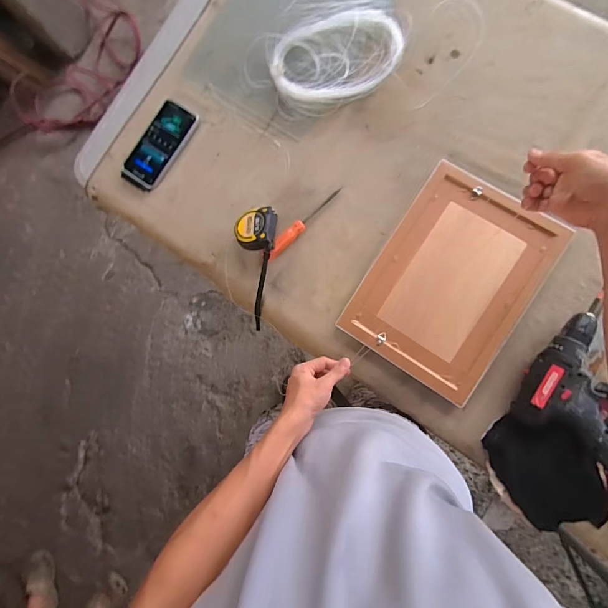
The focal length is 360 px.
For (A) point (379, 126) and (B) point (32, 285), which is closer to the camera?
(A) point (379, 126)

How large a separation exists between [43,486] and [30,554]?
267mm

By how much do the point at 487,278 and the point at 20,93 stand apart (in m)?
1.862

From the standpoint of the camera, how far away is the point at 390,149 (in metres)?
0.614

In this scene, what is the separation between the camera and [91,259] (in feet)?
5.030

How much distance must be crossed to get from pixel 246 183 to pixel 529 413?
57.9cm

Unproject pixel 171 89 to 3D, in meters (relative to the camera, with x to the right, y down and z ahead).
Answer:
(-0.246, -0.397, 0.666)

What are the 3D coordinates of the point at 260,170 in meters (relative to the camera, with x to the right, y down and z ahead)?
(-0.077, -0.237, 0.640)

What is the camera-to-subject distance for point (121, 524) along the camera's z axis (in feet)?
4.870

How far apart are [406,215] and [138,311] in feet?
4.123

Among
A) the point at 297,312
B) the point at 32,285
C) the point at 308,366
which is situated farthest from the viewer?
the point at 32,285

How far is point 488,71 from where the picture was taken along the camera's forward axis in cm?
61.0

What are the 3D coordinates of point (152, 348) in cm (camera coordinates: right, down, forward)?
(-61.7, 18.2, 147.1)

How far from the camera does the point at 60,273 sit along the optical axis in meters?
1.565

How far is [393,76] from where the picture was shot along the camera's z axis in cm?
61.9

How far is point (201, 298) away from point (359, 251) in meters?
0.982

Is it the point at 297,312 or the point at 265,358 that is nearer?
the point at 297,312

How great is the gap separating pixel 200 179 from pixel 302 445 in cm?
48.8

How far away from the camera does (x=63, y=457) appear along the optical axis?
1.595 metres

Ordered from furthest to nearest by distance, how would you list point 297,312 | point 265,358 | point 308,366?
point 265,358, point 297,312, point 308,366

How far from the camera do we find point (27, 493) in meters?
1.608

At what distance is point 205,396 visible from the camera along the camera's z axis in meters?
1.418

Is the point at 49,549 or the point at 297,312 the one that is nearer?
the point at 297,312
